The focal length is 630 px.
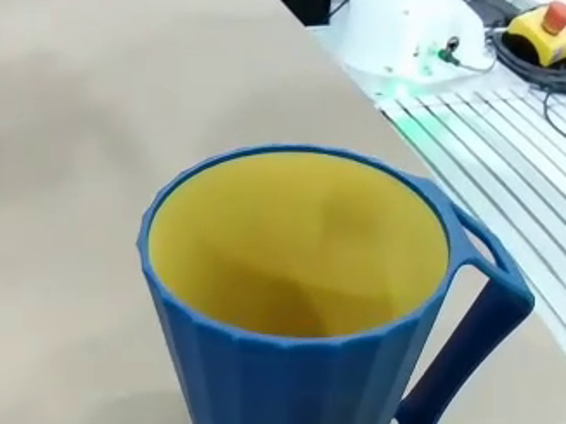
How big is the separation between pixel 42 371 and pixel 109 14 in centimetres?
45.1

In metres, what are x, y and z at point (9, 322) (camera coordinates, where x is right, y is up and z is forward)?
(-0.130, -0.051, 0.275)

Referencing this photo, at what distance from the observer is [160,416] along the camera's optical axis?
0.238 metres

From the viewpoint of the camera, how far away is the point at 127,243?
323 millimetres

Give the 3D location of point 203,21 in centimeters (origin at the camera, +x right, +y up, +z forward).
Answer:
(-7.4, 18.4, 58.3)

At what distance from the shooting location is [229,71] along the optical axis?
492mm

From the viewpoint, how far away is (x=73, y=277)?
0.301 meters

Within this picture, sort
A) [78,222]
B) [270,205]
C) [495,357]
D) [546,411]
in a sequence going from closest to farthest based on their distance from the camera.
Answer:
[270,205]
[546,411]
[495,357]
[78,222]

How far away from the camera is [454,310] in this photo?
29.4cm

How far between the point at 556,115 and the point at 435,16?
0.663ft

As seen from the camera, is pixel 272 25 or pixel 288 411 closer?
pixel 288 411

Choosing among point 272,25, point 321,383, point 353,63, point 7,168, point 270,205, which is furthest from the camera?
point 353,63

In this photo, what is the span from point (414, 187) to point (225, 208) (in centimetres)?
5.4

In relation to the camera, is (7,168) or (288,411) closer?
(288,411)

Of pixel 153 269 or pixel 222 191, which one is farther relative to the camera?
pixel 222 191

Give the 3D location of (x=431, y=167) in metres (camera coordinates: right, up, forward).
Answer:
(0.154, 0.048, 0.638)

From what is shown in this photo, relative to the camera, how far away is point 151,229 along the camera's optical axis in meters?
0.152

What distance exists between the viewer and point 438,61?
0.761m

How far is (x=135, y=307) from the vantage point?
28.6 cm

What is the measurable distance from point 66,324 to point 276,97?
0.246 m

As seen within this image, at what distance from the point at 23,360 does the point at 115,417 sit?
0.055 meters

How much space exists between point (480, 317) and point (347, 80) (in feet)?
1.105

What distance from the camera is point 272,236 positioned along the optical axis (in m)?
0.191
